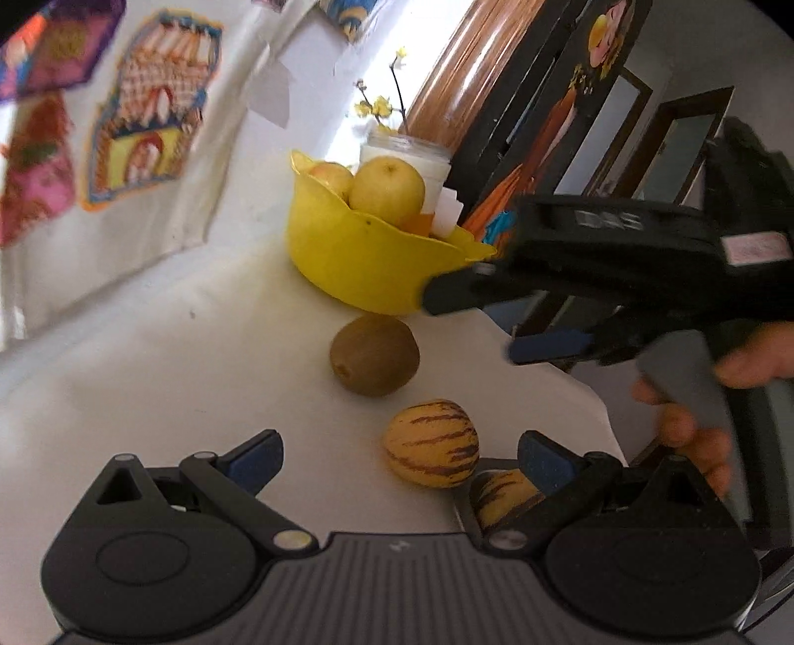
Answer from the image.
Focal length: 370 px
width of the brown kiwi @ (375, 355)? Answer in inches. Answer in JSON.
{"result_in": 2.3}
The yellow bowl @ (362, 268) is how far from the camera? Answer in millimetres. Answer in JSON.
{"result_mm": 282}
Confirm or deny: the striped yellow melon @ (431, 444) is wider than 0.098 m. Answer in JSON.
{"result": false}
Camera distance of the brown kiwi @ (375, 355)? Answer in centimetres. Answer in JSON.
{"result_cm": 22.6}
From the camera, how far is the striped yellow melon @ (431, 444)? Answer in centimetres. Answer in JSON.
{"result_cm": 18.1}
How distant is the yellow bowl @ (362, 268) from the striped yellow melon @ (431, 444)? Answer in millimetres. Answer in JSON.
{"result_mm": 156}
